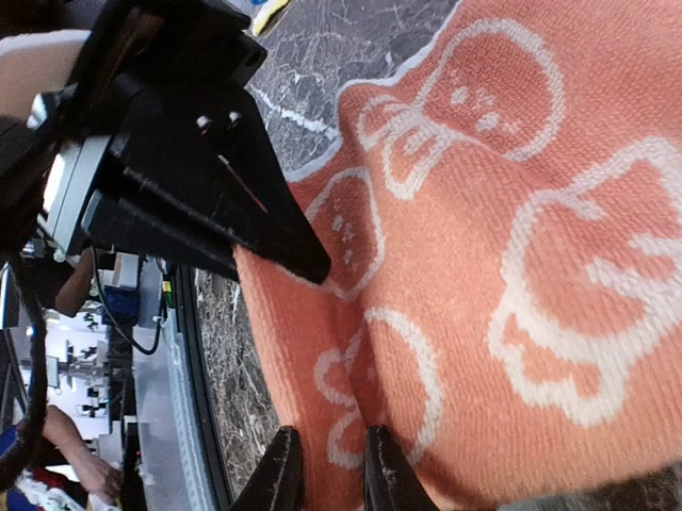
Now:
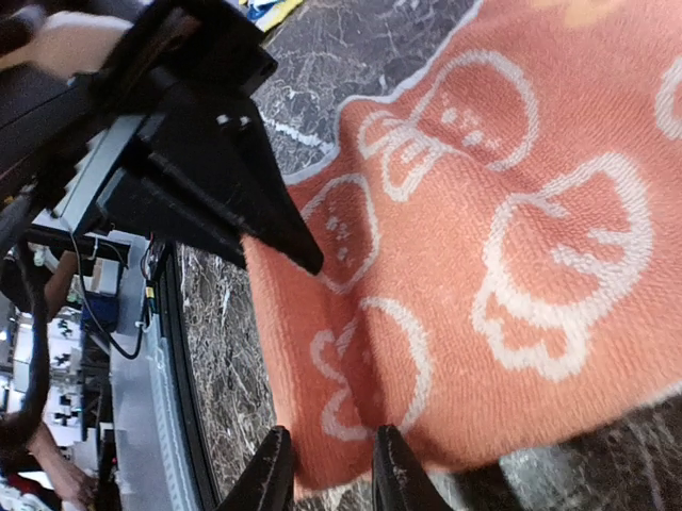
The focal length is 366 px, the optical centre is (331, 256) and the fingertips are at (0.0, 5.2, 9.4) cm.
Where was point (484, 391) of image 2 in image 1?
[500, 426]
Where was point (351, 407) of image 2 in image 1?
[357, 429]
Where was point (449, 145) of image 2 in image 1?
[459, 132]
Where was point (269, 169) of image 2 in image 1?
[266, 166]
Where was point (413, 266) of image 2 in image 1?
[422, 275]
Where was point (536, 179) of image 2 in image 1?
[565, 170]
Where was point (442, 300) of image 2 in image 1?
[454, 317]
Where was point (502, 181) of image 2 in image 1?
[523, 174]
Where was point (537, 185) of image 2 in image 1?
[566, 178]
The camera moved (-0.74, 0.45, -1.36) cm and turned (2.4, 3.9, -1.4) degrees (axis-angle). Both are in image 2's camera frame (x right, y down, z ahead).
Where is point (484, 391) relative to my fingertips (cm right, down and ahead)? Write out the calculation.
Match in image 1: (500, 426)
Lens distortion: too large to triangulate
Depth by eye ≈ 7.7 cm
Right of the camera ≈ 3.6 cm
Down from the camera ≈ 3.2 cm
From the fingertips = (right, down, depth) - fingertips = (3.6, 3.2, 7.7) - (0.0, 5.2, 9.4) = (3.6, -2.0, -1.7) cm
If I closed now, would that point be between the fingertips? no
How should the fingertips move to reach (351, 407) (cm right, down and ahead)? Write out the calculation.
Match in image 1: (357, 429)
Lens distortion: too large to triangulate
Depth by eye ≈ 10.4 cm
Right of the camera ≈ 0.6 cm
Down from the camera ≈ 4.6 cm
From the fingertips = (right, down, depth) - fingertips = (0.6, 4.6, 10.4) - (0.0, 5.2, 9.4) = (0.6, -0.6, 1.0) cm
If I closed now, would that point be between the fingertips? maybe
